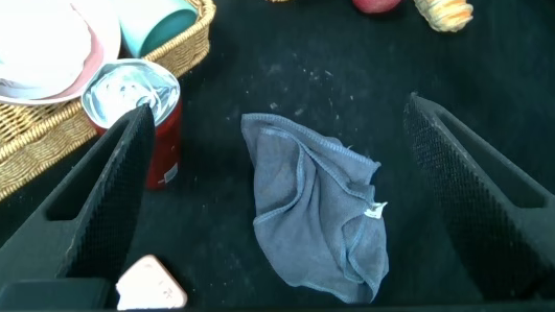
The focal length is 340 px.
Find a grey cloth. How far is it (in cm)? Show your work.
Pixel: (319, 234)
Edge pixels: (309, 129), (322, 291)
Apparent size = sqrt((322 - 309)^2 + (291 - 129)^2) = 163 px
True size: about 15.3 cm
Distance from the camera = focal length * true size / apparent size = 340 * 15.3 / 163 = 31.9 cm
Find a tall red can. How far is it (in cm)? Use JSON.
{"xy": [131, 82], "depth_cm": 20.9}
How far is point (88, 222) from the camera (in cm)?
7.1
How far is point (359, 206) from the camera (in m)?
0.31
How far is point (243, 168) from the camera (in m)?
0.35
